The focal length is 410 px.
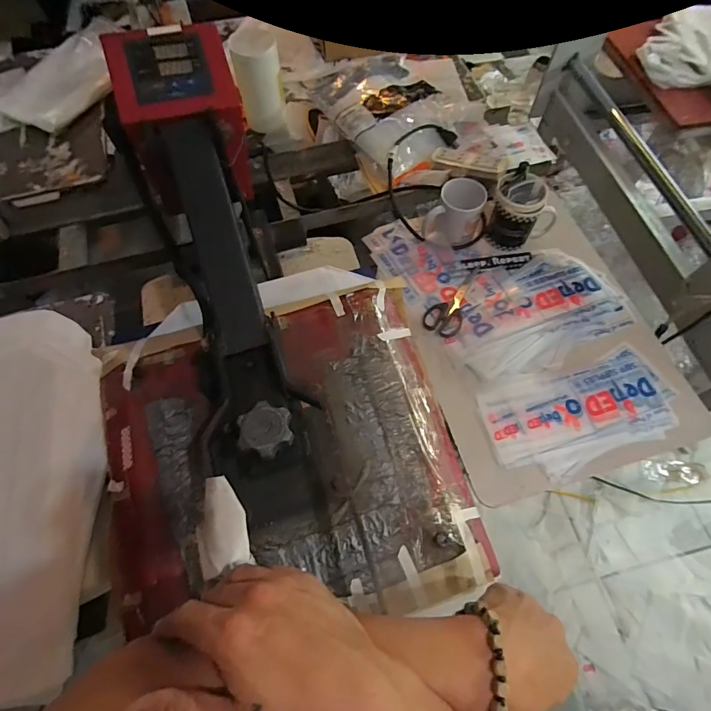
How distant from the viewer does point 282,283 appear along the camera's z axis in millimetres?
576

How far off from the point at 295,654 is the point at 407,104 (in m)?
0.99

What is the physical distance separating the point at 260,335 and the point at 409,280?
0.40 m

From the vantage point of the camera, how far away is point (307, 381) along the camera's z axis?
1.561 feet

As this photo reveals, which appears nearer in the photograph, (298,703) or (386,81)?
(298,703)

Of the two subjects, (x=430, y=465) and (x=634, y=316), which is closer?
(x=430, y=465)

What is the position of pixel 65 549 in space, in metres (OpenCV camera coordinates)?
(-0.354, 0.237, 0.504)

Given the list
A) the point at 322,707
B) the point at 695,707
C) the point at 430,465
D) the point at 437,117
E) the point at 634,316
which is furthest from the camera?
the point at 695,707

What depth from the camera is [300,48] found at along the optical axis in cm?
101.4

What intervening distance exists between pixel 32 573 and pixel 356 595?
380mm

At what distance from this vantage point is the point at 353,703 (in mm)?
216

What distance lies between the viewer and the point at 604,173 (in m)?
0.98

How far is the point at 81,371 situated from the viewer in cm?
63.6

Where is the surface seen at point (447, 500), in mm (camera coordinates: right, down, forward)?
(100, 157, 447)

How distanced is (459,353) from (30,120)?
3.506ft

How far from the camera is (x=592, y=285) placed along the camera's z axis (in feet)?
2.38

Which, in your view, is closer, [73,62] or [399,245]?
[399,245]

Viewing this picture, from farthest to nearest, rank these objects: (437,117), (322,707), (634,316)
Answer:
(437,117) > (634,316) > (322,707)

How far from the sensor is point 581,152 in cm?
102.3

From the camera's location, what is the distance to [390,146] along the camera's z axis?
873mm

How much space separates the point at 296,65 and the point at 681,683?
183.3 cm

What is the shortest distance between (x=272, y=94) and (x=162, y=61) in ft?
1.45

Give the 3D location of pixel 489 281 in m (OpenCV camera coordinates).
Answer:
(0.241, -0.133, 0.743)
